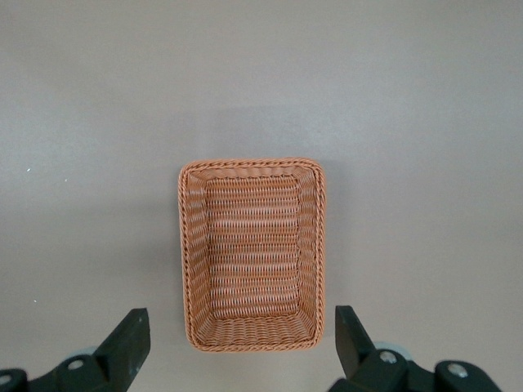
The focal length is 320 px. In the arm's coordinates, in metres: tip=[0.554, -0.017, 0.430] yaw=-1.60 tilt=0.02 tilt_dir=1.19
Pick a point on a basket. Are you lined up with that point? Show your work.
Basket: at (253, 212)
Going straight down, the gripper lands at: (259, 205)
Offset right in the picture ~ -0.012 m
Offset up in the picture ~ -0.014 m
Picture right, in the arm's axes = (cos(yaw), sin(yaw)) = (cos(-1.60), sin(-1.60)) = (-0.029, -1.000)
Picture up, in the arm's axes = (-sin(yaw), cos(yaw)) = (1.000, -0.029)
Move = offset right * picture right + offset up * picture up = -0.012 * (-0.029, -1.000) + (-0.014) * (1.000, -0.029) = (-0.014, 0.012) m
New position = tip + move = (0.554, -0.017) + (-0.014, 0.012) = (0.540, -0.005) m
Length of the move = sqrt((-0.014)**2 + 0.012**2) = 0.018 m
Lined up (within 0.02 m)? 0.018 < 0.02, so yes
